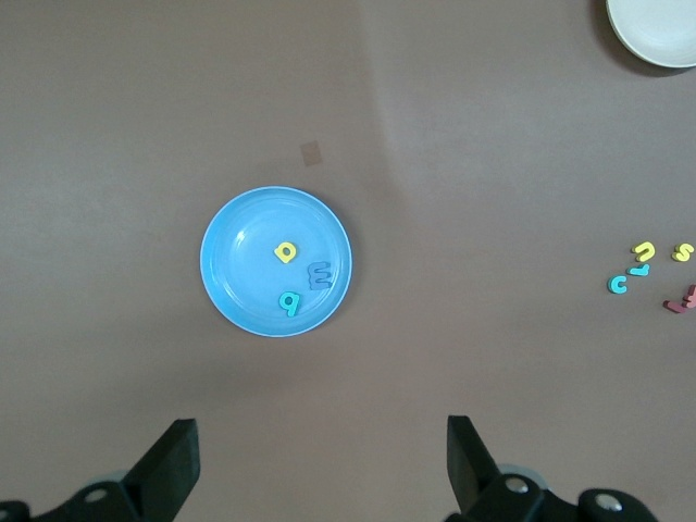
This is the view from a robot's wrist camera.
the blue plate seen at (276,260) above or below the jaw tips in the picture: above
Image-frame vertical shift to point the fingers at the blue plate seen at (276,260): up
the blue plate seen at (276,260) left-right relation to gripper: left
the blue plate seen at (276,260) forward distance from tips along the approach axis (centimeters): 40.9
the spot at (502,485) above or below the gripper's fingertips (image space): below
